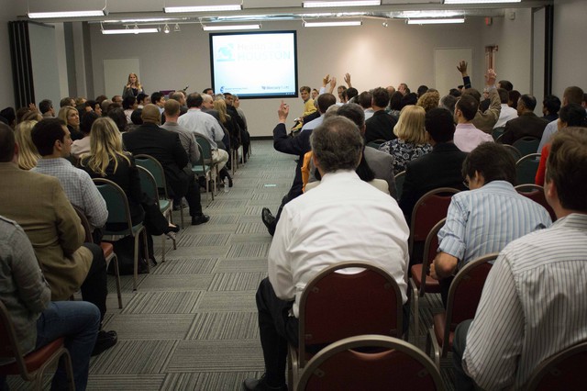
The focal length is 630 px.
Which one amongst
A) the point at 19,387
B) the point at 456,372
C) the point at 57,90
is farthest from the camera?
the point at 57,90

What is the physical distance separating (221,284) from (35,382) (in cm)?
246

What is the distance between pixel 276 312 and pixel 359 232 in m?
0.55

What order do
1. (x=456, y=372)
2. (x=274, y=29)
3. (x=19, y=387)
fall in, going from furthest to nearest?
(x=274, y=29) > (x=19, y=387) > (x=456, y=372)

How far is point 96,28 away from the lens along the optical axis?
54.3ft

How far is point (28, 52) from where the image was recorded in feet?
38.3

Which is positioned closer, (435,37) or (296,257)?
(296,257)

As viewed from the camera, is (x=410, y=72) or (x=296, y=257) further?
(x=410, y=72)

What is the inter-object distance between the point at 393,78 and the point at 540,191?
1333cm

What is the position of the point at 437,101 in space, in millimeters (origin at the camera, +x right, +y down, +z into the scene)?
(1470, -963, 6496)

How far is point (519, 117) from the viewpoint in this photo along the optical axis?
6871 mm

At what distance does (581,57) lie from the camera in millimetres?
10328

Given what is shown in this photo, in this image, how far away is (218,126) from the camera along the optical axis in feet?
28.8

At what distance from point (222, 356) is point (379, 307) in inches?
61.0

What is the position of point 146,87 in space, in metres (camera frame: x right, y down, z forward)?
(-3.89, -2.85, 16.77)

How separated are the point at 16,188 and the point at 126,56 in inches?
576

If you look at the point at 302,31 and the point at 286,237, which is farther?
the point at 302,31

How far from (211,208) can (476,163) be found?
217 inches

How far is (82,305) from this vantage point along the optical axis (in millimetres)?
2797

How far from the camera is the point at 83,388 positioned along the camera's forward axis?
114 inches

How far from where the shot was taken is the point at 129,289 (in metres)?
4.90

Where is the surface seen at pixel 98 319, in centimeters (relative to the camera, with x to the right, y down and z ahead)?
(-88, 56, 286)

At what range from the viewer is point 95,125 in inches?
188
